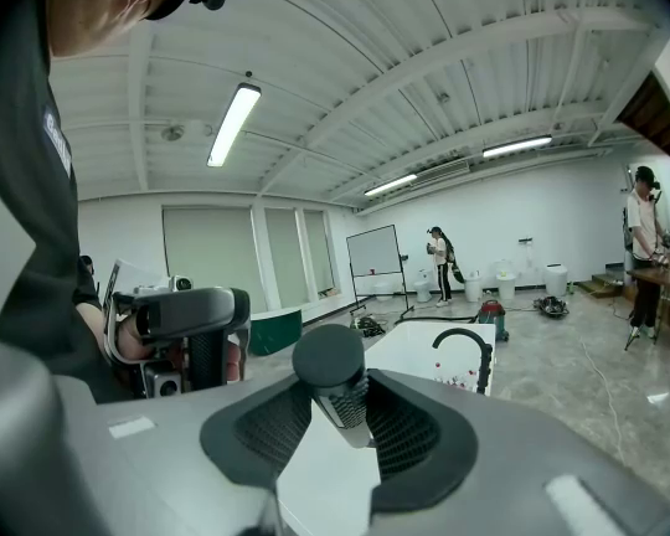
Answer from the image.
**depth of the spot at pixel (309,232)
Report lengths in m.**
Somewhere near 4.654 meters.

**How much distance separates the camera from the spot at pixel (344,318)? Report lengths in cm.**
It's roughly 428.3 centimeters from the lens.

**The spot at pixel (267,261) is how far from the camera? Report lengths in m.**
Around 3.681 meters.

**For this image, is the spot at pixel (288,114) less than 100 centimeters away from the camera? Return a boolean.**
false

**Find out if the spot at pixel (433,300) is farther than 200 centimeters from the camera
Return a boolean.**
true

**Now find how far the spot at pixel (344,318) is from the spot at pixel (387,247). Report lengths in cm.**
Close to 190.4 centimeters.

